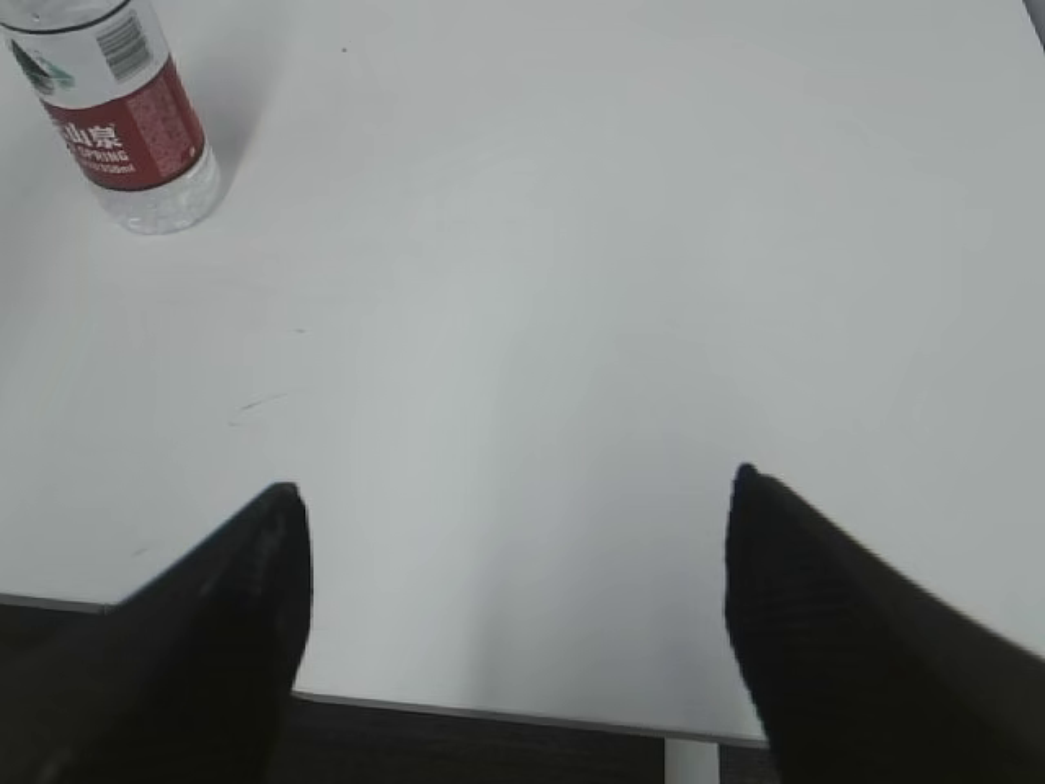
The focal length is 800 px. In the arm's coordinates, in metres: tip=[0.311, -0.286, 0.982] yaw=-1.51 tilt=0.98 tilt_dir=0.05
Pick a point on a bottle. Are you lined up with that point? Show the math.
Bottle: at (123, 113)
Spot straight below the gripper: (501, 738)
Error right in the image: about -0.169 m
Error up in the image: about 0.245 m
Image right, in the arm's axes = (cos(yaw), sin(yaw)) = (cos(-1.51), sin(-1.51)) = (0.061, -0.998)
Image up, in the arm's axes = (-sin(yaw), cos(yaw)) = (0.998, 0.061)
Move = error right * image right + error up * image up = -0.169 * (0.061, -0.998) + 0.245 * (0.998, 0.061) = (0.234, 0.184) m
New position = tip + move = (0.311, -0.286) + (0.234, 0.184) = (0.545, -0.102) m
Length of the move = sqrt(0.234^2 + 0.184^2) = 0.298 m
Lined up (within 0.02 m)? 0.298 >= 0.02, so no
